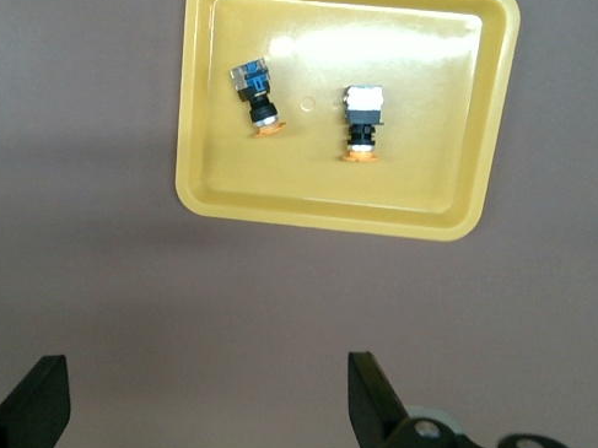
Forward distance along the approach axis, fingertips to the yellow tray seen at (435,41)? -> roughly 35.1 cm
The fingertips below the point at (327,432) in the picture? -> no
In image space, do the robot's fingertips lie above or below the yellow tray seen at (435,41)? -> below
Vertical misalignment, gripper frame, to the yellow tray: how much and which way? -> up 17.6 cm
